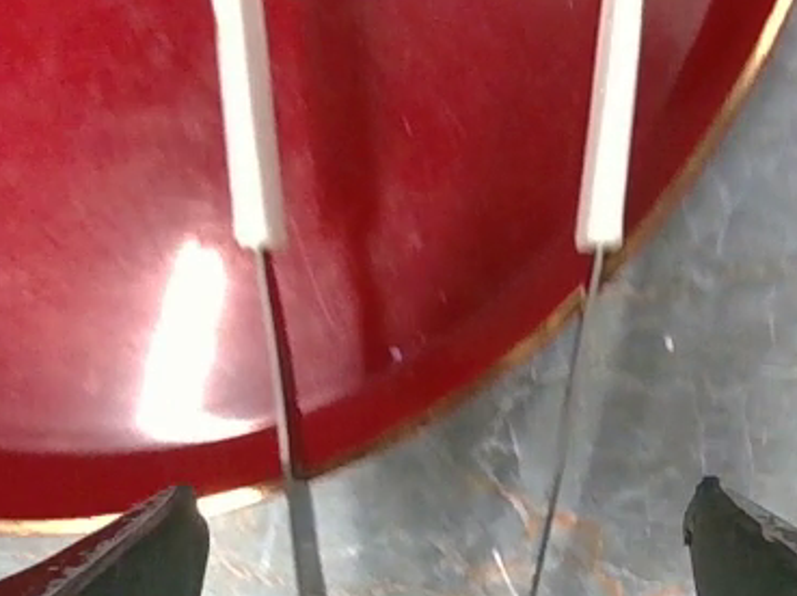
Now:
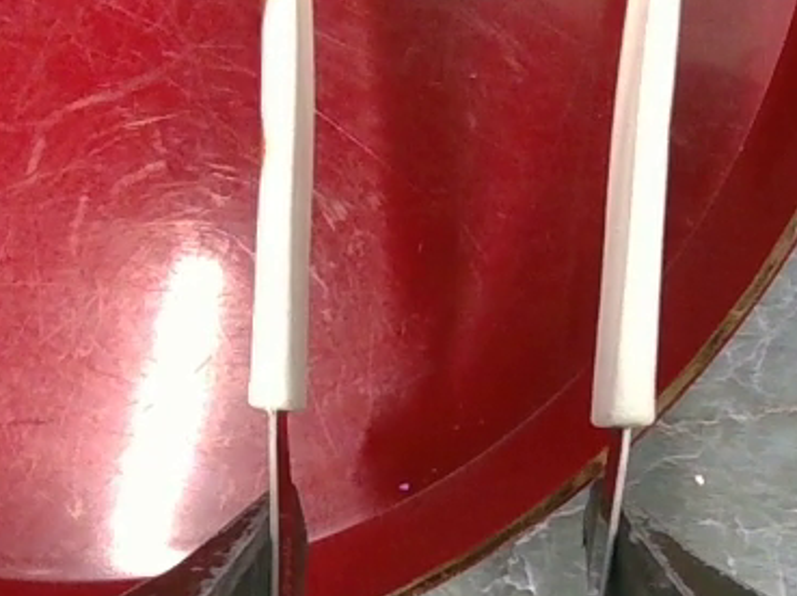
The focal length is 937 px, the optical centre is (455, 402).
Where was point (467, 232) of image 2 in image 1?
[449, 112]
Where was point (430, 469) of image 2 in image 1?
[419, 336]
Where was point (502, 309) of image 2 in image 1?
[482, 184]
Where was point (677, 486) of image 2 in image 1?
[651, 352]
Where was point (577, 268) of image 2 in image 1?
[551, 144]
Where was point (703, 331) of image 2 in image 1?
[664, 182]
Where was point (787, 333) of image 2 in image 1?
[746, 203]
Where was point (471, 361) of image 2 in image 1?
[455, 233]
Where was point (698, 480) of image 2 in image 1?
[669, 344]
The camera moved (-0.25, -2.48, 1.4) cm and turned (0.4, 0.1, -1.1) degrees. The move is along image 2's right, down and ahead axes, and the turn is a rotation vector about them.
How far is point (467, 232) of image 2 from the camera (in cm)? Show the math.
Same point in image 1: (449, 112)
Lens distortion: small
Without the rotation = (449, 112) rotated by (-0.4, -0.1, 1.1) degrees = (453, 119)
Shift in y = 119 - 232 = -113 px
Pixels from centre = 119 - 402 = -283 px
Depth = (focal length × move down - pixels from centre × move ahead) / shift = (937 × (-2.48) - (-283) × 1.4) / (-113) = (-2323.76 - (-396.2)) / (-113) = -1927.56 / (-113) = 17.1 cm
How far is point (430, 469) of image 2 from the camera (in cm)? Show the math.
Same point in image 1: (419, 336)
Lens distortion: small
Without the rotation = (419, 336) rotated by (-0.4, -0.1, 1.1) degrees = (419, 342)
Shift in y = 342 - 469 = -127 px
Pixels from centre = 342 - 402 = -60 px
Depth = (focal length × move down - pixels from centre × move ahead) / shift = (937 × (-2.48) - (-60) × 1.4) / (-127) = (-2323.76 - (-84)) / (-127) = -2239.76 / (-127) = 17.6 cm
